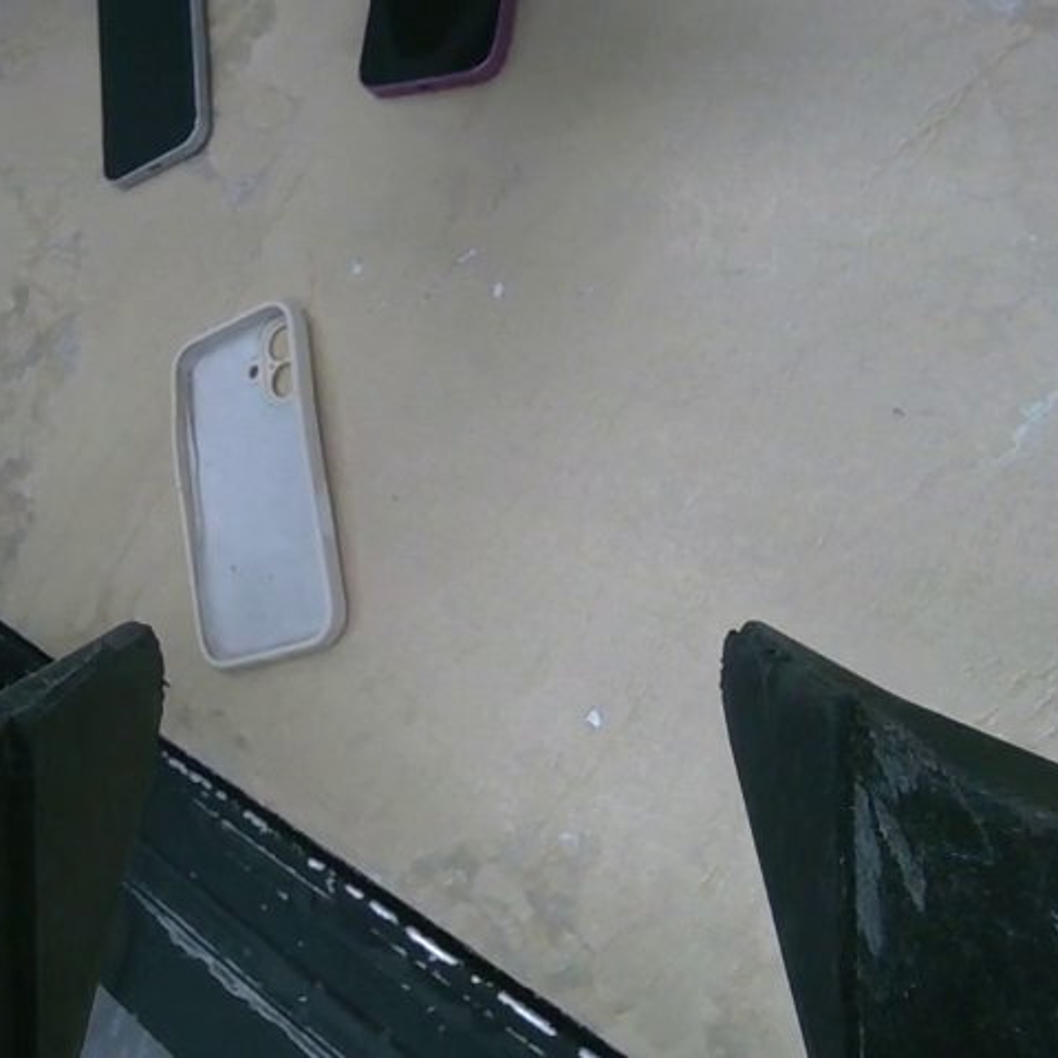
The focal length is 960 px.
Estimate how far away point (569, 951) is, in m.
0.327
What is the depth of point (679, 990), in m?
0.307
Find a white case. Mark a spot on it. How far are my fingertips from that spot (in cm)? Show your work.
Where the fingertips would meet: at (442, 643), depth ≈ 15.0 cm
White case: at (250, 457), depth ≈ 42.3 cm
Forward = object depth - fingertip depth = 42.3 - 15.0 = 27.3 cm
Right of the fingertips ≈ -8.8 cm
Down from the fingertips ≈ -5.4 cm
Total distance = sqrt(forward^2 + right^2 + down^2) = sqrt(27.3^2 + (-8.8)^2 + (-5.4)^2) = 29.2 cm
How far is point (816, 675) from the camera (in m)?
0.116
